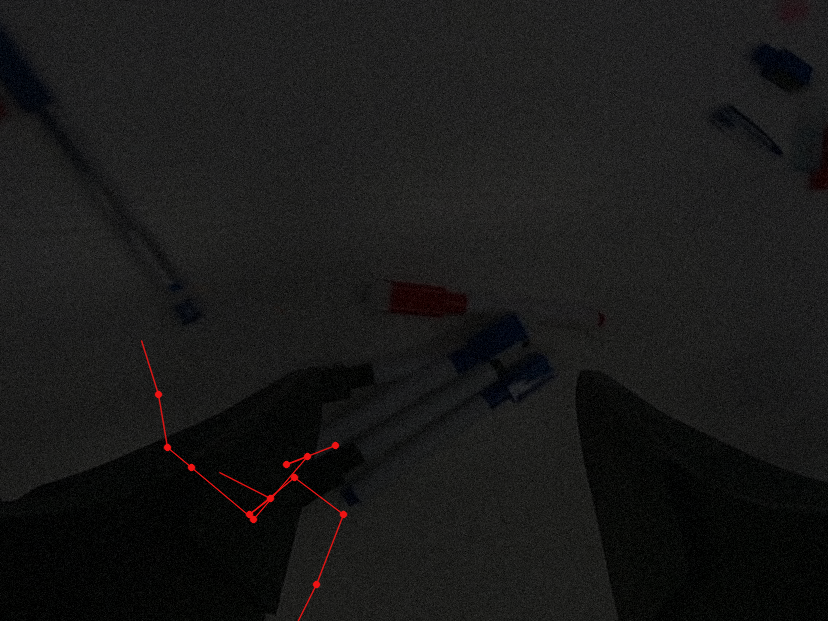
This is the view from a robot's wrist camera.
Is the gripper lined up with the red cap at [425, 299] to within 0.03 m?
no
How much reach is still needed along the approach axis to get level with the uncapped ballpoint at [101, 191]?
~0.076 m
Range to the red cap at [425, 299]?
~0.231 m
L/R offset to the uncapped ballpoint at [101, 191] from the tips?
left 0.122 m
